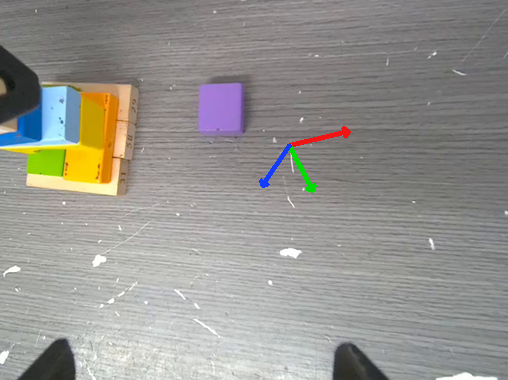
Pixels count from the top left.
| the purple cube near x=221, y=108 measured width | 32 mm |
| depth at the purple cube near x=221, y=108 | 234 mm |
